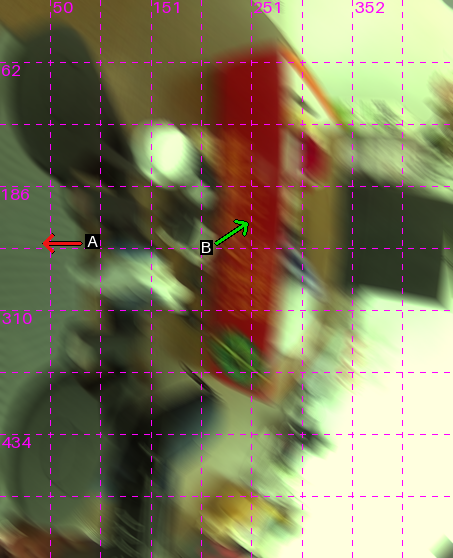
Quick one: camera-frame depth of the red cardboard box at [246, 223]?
8.0 inches.
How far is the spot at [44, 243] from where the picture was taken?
1.8 inches.
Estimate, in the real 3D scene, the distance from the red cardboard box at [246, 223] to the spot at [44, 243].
6.7 inches.
